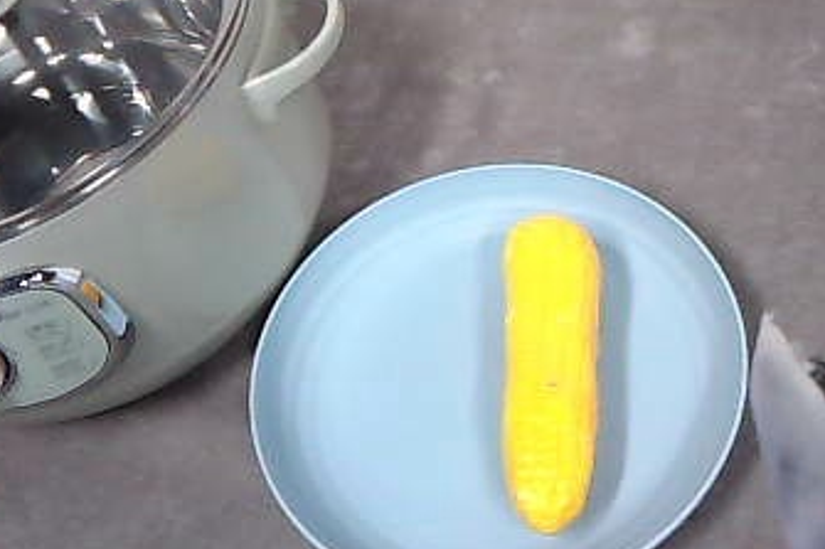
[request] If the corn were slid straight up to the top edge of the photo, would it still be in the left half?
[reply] no
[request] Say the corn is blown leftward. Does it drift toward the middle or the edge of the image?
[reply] the middle
